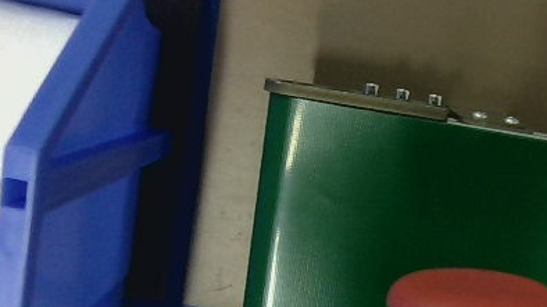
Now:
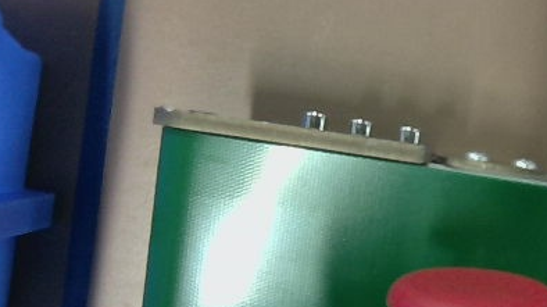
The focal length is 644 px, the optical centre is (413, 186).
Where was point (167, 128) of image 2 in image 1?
[274, 94]
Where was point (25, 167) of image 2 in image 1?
[151, 111]
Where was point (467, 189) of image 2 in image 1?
[473, 137]
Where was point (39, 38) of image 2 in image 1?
[157, 15]
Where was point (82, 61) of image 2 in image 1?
[189, 33]
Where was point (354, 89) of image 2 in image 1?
[390, 57]
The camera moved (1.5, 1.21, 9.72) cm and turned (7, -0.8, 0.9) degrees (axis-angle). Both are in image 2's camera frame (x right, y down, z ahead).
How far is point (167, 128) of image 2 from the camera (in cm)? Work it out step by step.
In image 1: (274, 94)
Lens distortion: small
With the camera's turn undone = (274, 94) rotated by (-7, 0.8, -0.9) degrees = (284, 176)
Parallax in x = 284 - 167 = 117 px
Pixels from centre = 284 - 413 = -129 px
Depth = (focal length × move right - pixels from centre × move ahead) / parallax = (644 × 1.5 - (-129) × 9.72) / 117 = (966 - (-1253.88)) / 117 = 2219.88 / 117 = 19.0 cm
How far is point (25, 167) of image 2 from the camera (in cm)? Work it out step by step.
In image 1: (151, 111)
Lens distortion: small
With the camera's turn undone = (151, 111) rotated by (-7, 0.8, -0.9) degrees = (163, 194)
Parallax in x = 163 - 25 = 138 px
Pixels from centre = 163 - 413 = -250 px
Depth = (focal length × move right - pixels from centre × move ahead) / parallax = (644 × 1.5 - (-250) × 9.72) / 138 = (966 - (-2430)) / 138 = 3396 / 138 = 24.6 cm
